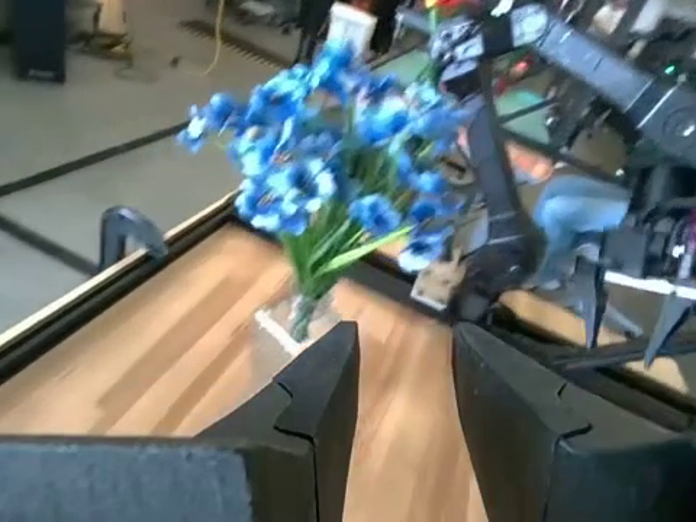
(1) Which of pixel [416, 440] and pixel [512, 242] is at the greater distance from the camera?
Solution: Pixel [512, 242]
(2) Depth of pixel [106, 99] from the viewer in mm?
Solution: Roughly 2935 millimetres
(3) how far is pixel [512, 242] from pixel [186, 354] in real life
Give it in mm.
Solution: Roughly 388 millimetres
(4) Give the 3D distance separating pixel [158, 390] and pixel [437, 376]. Give it in mm.
Solution: Roughly 305 millimetres
(5) Straight-line distance, pixel [106, 99] to pixel [152, 321] in mm?
Solution: Roughly 2944 millimetres
(6) Please identify which of pixel [158, 390] and pixel [437, 376] is nearest the camera.
Solution: Pixel [158, 390]
(7) Work out how far pixel [186, 354] is from the camera's viewpoint. Give it in mm.
Solution: Roughly 476 millimetres
(8) Estimate the distance from the camera to pixel [152, 321]. Give it in mm.
Solution: Roughly 498 millimetres
